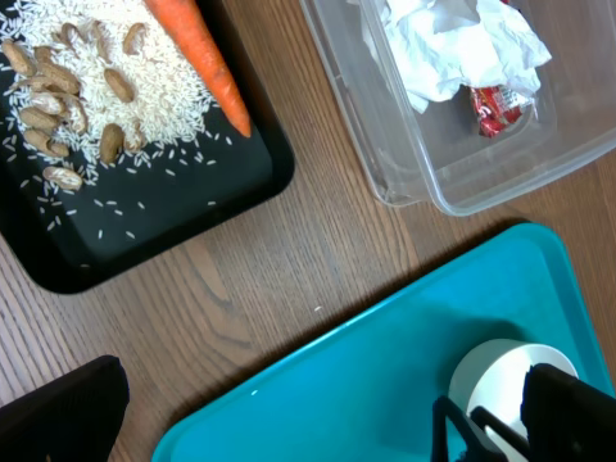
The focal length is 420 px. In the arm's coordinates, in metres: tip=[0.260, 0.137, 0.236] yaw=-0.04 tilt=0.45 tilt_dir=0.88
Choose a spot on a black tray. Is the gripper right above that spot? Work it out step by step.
Black tray: pixel (69, 258)
Where the gripper would land: (237, 242)
Gap right in the image ≈ -0.120 m
Gap up in the image ≈ -0.009 m
Image right, in the arm's axes = (cos(yaw), sin(yaw)) = (cos(-0.04), sin(-0.04)) = (0.999, -0.040)
Image up, in the arm's axes = (-sin(yaw), cos(yaw)) = (0.040, 0.999)
Move = gap right × image right + gap up × image up = -0.120 × (0.999, -0.040) + (-0.009) × (0.040, 0.999) = (-0.120, -0.004) m
Target = tip + move = (0.260, 0.137) + (-0.120, -0.004) = (0.140, 0.133) m
Length of the move = √((-0.120)² + (-0.004)²) = 0.120 m
Lined up (within 0.02 m)? 0.120 ≥ 0.02, so no
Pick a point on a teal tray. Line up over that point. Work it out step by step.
Teal tray: pixel (334, 406)
Where the gripper would land: (237, 242)
Gap right in the image ≈ 0.082 m
Gap up in the image ≈ -0.147 m
Image right, in the arm's axes = (cos(yaw), sin(yaw)) = (cos(-0.04), sin(-0.04)) = (0.999, -0.040)
Image up, in the arm's axes = (-sin(yaw), cos(yaw)) = (0.040, 0.999)
Move = gap right × image right + gap up × image up = 0.082 × (0.999, -0.040) + (-0.147) × (0.040, 0.999) = (0.076, -0.150) m
Target = tip + move = (0.260, 0.137) + (0.076, -0.150) = (0.336, -0.013) m
Length of the move = √(0.076² + (-0.150)²) = 0.168 m
Lined up before the move (within 0.02 m)? 0.168 ≥ 0.02, so no
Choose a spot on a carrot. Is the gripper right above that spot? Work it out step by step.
Carrot: pixel (198, 51)
Where the gripper would land: (237, 242)
Gap right in the image ≈ -0.028 m
Gap up in the image ≈ 0.134 m
Image right, in the arm's axes = (cos(yaw), sin(yaw)) = (cos(-0.04), sin(-0.04)) = (0.999, -0.040)
Image up, in the arm's axes = (-sin(yaw), cos(yaw)) = (0.040, 0.999)
Move = gap right × image right + gap up × image up = -0.028 × (0.999, -0.040) + 0.134 × (0.040, 0.999) = (-0.023, 0.135) m
Target = tip + move = (0.260, 0.137) + (-0.023, 0.135) = (0.237, 0.272) m
Length of the move = √((-0.023)² + 0.135²) = 0.137 m
Lined up (within 0.02 m)? 0.137 ≥ 0.02, so no
